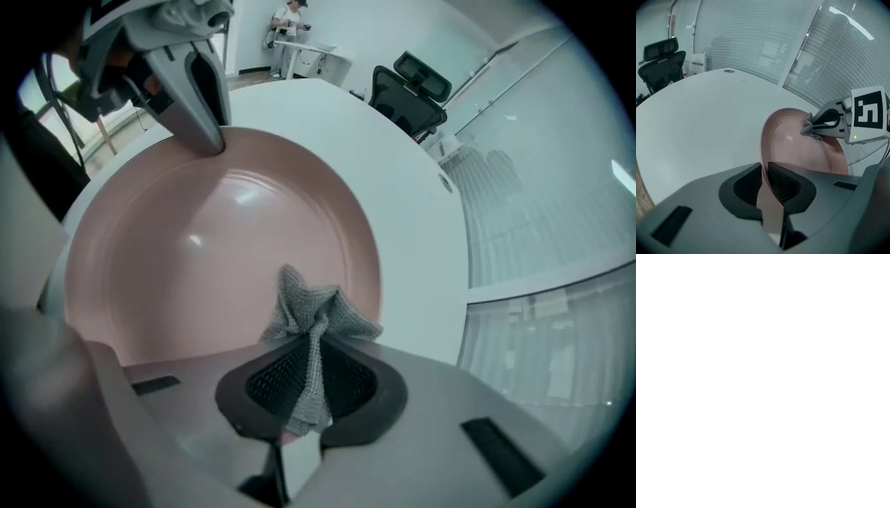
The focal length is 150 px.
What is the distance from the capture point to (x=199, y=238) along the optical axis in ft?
0.329

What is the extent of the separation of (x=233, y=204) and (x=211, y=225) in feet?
0.086

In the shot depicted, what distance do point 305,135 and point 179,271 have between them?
22.7cm

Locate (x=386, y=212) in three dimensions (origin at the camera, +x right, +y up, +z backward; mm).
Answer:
(92, 62, -184)

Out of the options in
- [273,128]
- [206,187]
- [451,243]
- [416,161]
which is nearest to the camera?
[206,187]

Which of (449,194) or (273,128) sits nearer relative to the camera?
(273,128)

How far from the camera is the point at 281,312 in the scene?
11.8 cm

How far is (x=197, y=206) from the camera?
4.11 inches

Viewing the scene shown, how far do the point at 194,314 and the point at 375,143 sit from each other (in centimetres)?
36.8

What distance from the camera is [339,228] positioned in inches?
5.35

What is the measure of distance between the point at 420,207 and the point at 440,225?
6.0cm

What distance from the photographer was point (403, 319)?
14.5cm

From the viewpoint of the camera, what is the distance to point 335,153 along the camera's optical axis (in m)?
0.188

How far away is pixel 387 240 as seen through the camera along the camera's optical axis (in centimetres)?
16.9

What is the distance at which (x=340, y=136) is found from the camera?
20.8 centimetres

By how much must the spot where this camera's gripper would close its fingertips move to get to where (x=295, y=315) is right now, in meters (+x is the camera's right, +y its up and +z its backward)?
(-0.010, 0.010, -0.004)

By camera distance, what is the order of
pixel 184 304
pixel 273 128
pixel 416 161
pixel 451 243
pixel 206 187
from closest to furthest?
pixel 184 304 < pixel 206 187 < pixel 273 128 < pixel 451 243 < pixel 416 161

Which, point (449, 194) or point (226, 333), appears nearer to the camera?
point (226, 333)

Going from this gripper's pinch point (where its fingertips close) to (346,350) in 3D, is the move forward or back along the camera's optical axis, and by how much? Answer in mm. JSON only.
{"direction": "back", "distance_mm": 28}

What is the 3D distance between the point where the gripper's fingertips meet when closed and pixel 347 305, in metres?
0.035

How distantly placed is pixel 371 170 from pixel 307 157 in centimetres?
13.0

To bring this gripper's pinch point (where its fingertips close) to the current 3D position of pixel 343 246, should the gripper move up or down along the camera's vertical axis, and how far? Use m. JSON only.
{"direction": "up", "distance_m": 0.065}

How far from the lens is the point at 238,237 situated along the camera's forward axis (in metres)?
0.111

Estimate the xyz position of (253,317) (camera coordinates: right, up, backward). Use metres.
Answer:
(-0.049, -0.045, -0.106)

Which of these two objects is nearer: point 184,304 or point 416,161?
point 184,304

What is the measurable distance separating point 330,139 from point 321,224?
0.546 ft

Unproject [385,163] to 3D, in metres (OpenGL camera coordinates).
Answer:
(0.122, 0.169, -0.226)
